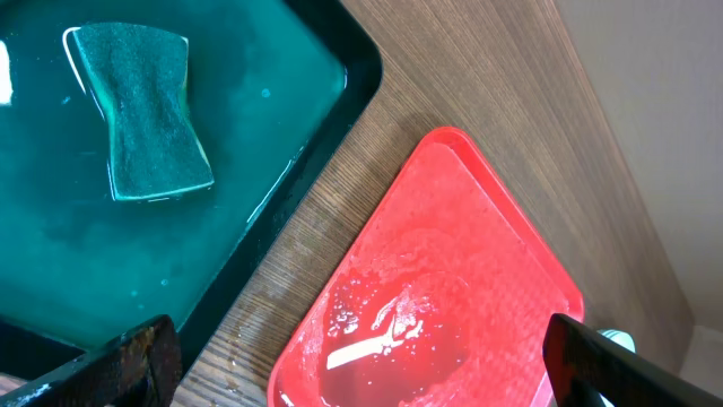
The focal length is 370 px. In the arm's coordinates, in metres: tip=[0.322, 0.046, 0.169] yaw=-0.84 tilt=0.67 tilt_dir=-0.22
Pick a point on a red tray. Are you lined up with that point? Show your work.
Red tray: at (420, 332)
Where the gripper would land, going straight down: (215, 234)
Error right in the picture: about 0.190 m
Error up in the picture: about -0.114 m
Picture right, in the arm's axes = (cos(yaw), sin(yaw)) = (cos(-0.84), sin(-0.84)) = (0.667, -0.745)
Picture up, in the arm's axes = (-sin(yaw), cos(yaw)) = (0.745, 0.667)
Move = error right * picture right + error up * picture up = 0.190 * (0.667, -0.745) + (-0.114) * (0.745, 0.667) = (0.042, -0.218) m
New position = tip + move = (0.322, 0.046) + (0.042, -0.218) = (0.364, -0.172) m
Length of the move = sqrt(0.042^2 + (-0.218)^2) = 0.222 m
Lined up (within 0.02 m)? 0.222 >= 0.02, so no
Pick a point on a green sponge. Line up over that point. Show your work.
Green sponge: at (133, 55)
Where the gripper would land, going straight down: (215, 234)
Error right in the picture: about -0.044 m
Error up in the picture: about 0.100 m
Picture right, in the arm's axes = (cos(yaw), sin(yaw)) = (cos(-0.84), sin(-0.84)) = (0.667, -0.745)
Picture up, in the arm's axes = (-sin(yaw), cos(yaw)) = (0.745, 0.667)
Move = error right * picture right + error up * picture up = -0.044 * (0.667, -0.745) + 0.100 * (0.745, 0.667) = (0.045, 0.099) m
New position = tip + move = (0.322, 0.046) + (0.045, 0.099) = (0.367, 0.145) m
Length of the move = sqrt(0.045^2 + 0.099^2) = 0.109 m
Lined up before the move (within 0.02 m)? 0.109 >= 0.02, so no
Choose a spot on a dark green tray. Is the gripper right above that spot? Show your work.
Dark green tray: at (34, 354)
Where the gripper would land, going straight down: (215, 234)
Error right in the picture: about -0.093 m
Error up in the picture: about -0.053 m
Picture right, in the arm's axes = (cos(yaw), sin(yaw)) = (cos(-0.84), sin(-0.84)) = (0.667, -0.745)
Picture up, in the arm's axes = (-sin(yaw), cos(yaw)) = (0.745, 0.667)
Move = error right * picture right + error up * picture up = -0.093 * (0.667, -0.745) + (-0.053) * (0.745, 0.667) = (-0.102, 0.034) m
New position = tip + move = (0.322, 0.046) + (-0.102, 0.034) = (0.220, 0.080) m
Length of the move = sqrt((-0.102)^2 + 0.034^2) = 0.108 m
Lined up (within 0.02 m)? 0.108 >= 0.02, so no
